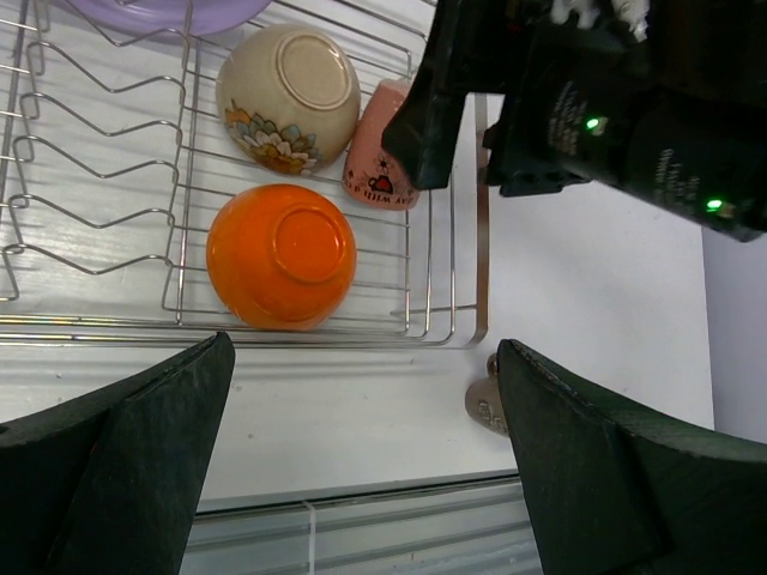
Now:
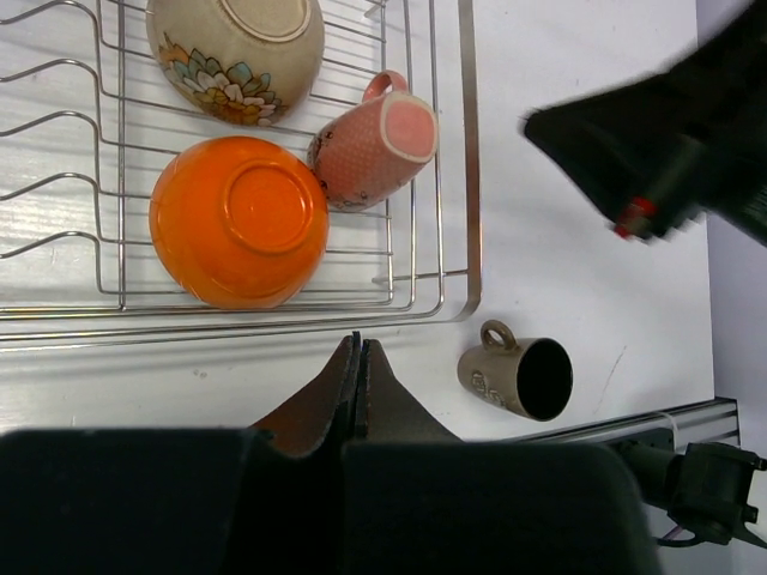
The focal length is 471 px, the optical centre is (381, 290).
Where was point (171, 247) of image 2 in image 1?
[223, 274]
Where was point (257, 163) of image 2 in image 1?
[301, 207]
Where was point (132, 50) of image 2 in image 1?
[202, 111]
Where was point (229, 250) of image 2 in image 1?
[273, 278]
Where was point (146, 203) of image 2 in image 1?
[204, 236]
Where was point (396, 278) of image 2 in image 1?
[412, 311]
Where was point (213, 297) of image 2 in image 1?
[253, 319]
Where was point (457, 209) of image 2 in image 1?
[470, 252]
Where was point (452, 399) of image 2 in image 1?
[459, 426]
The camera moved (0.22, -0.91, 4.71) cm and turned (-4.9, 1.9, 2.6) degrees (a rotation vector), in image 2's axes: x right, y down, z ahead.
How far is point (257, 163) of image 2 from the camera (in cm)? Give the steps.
Match in image 1: (301, 207)
Lens distortion: small
Corrected for the turn = (301, 207) rotated by (4.9, -1.9, -2.6) degrees = (278, 168)
Parallax in x = 278 − 257 = 21 px
Pixels from centre = 278 − 381 = -103 px
Depth = (focal length × move right − pixels from centre × move ahead) / parallax = (471 × 0.22 − (-103) × 4.71) / 21 = (103.62 − (-485.13)) / 21 = 588.75 / 21 = 28.0 cm
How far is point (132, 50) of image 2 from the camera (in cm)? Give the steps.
Match in image 1: (202, 111)
Lens distortion: small
Corrected for the turn = (202, 111) rotated by (4.9, -1.9, -2.6) degrees = (168, 70)
Parallax in x = 168 − 132 = 36 px
Pixels from centre = 168 − 381 = -213 px
Depth = (focal length × move right − pixels from centre × move ahead) / parallax = (471 × 0.22 − (-213) × 4.71) / 36 = (103.62 − (-1003.23)) / 36 = 1106.85 / 36 = 30.7 cm
